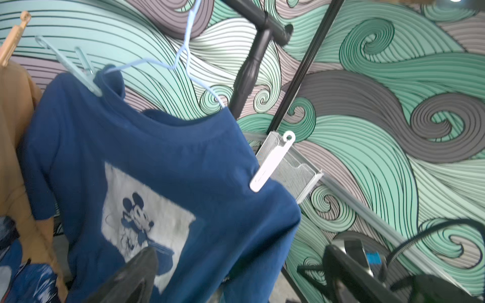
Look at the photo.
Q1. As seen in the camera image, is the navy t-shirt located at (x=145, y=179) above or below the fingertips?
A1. In the camera image, the navy t-shirt located at (x=145, y=179) is above the fingertips.

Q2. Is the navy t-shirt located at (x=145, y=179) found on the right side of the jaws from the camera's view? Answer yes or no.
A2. no

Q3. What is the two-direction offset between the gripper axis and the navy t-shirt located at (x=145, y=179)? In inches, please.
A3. You'd move 5.6 inches left and 2.3 inches down.

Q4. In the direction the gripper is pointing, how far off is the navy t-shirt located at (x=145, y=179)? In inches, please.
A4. I'd say 6.0 inches.

